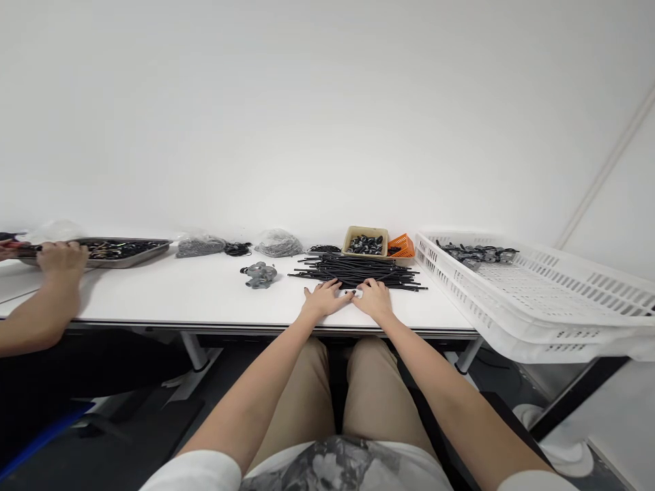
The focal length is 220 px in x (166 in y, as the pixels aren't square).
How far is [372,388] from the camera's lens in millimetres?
506

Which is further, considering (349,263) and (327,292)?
(349,263)

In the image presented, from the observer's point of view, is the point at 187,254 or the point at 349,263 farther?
the point at 187,254

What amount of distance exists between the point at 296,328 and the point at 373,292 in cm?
19.9

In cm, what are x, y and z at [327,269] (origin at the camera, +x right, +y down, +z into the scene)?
(0.4, 9.7, 66.8)

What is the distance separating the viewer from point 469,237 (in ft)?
2.701

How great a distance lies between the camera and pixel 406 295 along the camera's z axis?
57.7 cm

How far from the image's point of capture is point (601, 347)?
1.027ft

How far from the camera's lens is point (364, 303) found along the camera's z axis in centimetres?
49.3

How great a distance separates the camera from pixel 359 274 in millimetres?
629

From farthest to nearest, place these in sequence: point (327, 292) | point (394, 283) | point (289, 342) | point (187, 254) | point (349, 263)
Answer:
point (187, 254), point (349, 263), point (394, 283), point (327, 292), point (289, 342)

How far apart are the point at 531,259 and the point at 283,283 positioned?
0.889 m

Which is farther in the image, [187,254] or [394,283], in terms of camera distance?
[187,254]

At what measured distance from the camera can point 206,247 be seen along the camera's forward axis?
0.840m

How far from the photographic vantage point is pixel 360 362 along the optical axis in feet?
1.945

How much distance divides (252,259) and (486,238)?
92.4 centimetres

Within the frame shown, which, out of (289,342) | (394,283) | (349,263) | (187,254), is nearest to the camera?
(289,342)

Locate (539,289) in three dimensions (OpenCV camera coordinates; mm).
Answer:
(663, 185, 583)

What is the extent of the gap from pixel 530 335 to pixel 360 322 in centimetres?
30.2

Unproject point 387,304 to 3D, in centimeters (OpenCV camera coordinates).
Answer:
(13.7, 17.7, 47.4)

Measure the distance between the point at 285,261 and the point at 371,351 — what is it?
1.505 feet

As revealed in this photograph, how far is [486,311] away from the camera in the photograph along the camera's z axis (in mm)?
401

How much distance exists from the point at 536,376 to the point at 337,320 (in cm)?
128.5
